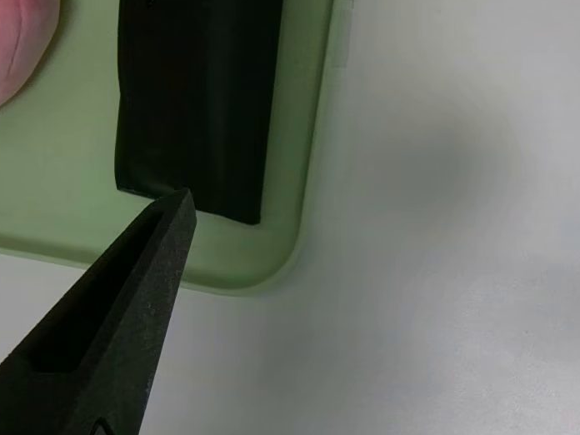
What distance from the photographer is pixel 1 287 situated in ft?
0.947

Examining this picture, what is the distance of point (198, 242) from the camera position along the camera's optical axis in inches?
10.25

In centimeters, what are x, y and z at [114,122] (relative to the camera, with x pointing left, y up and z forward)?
(8.3, 4.5, 27.1)

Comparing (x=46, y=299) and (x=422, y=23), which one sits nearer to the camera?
(x=422, y=23)

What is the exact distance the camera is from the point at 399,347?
0.782 feet

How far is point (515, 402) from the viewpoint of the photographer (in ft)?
0.740

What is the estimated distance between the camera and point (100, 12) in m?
0.272

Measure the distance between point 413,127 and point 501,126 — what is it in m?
0.038

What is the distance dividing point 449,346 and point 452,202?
0.064m

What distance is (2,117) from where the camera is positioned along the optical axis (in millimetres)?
285

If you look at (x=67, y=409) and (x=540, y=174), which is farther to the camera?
(x=540, y=174)

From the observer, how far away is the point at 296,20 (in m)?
0.248

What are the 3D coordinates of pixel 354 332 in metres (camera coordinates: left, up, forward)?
(-0.030, -0.052, 0.244)

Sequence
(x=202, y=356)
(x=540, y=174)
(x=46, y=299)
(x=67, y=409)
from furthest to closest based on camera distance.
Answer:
(x=46, y=299)
(x=202, y=356)
(x=540, y=174)
(x=67, y=409)

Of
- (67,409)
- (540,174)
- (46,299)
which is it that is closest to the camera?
(67,409)

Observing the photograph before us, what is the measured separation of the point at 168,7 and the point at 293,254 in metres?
0.115

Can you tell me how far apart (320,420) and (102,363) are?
0.191 m

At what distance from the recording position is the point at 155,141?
23.5cm

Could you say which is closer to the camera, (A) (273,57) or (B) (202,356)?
(A) (273,57)

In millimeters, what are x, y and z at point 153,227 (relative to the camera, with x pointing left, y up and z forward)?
(25, -2, 106)

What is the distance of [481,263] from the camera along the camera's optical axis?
22.9 centimetres

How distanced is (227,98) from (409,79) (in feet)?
0.264

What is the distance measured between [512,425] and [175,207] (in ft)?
0.627
